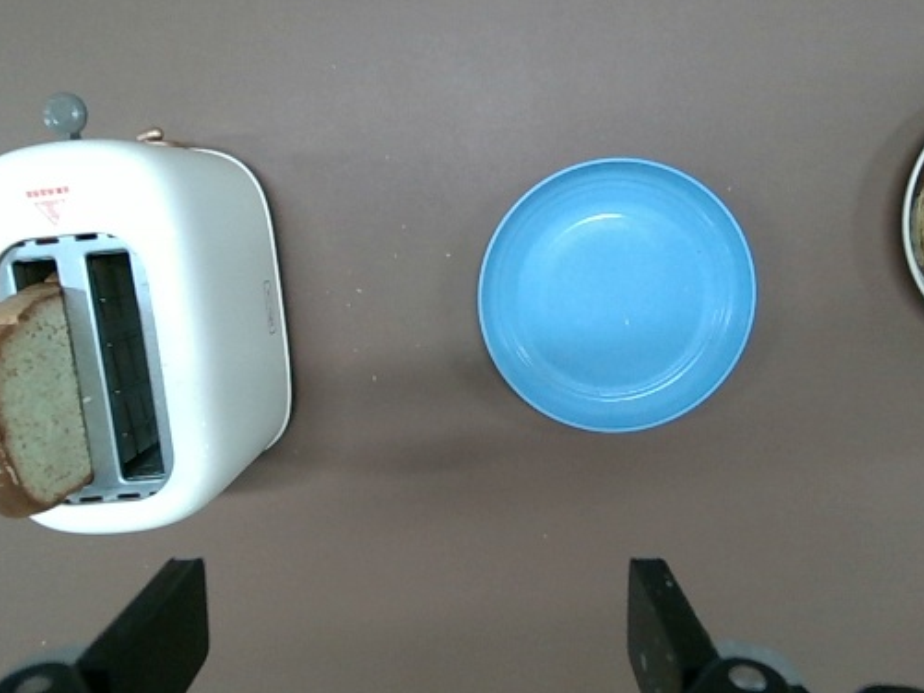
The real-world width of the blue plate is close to 199 millimeters.
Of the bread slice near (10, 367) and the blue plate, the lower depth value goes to the bread slice.
